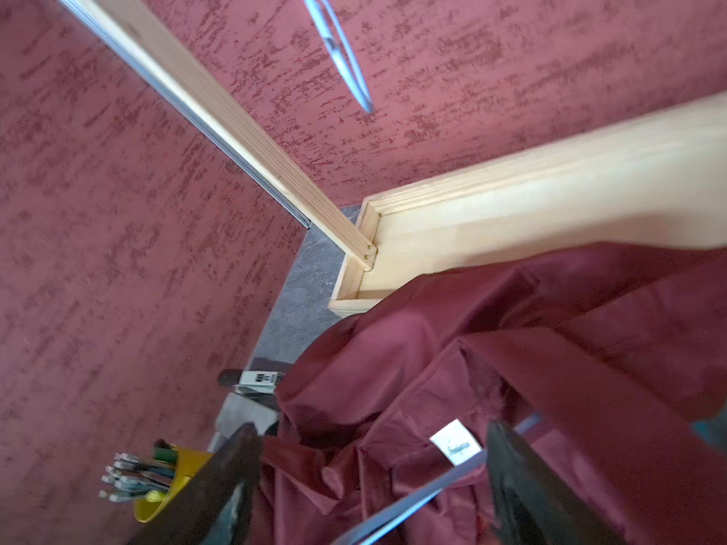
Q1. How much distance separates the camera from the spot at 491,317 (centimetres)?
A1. About 25.6 centimetres from the camera.

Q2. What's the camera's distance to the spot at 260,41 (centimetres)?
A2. Close to 48.5 centimetres.

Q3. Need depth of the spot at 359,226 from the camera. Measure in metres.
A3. Approximately 0.594 metres.

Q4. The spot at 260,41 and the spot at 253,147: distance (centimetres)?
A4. It comes to 20.7 centimetres.

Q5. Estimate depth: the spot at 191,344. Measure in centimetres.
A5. 66.5 centimetres from the camera.

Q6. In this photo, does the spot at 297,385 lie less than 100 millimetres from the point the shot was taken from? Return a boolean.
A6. False

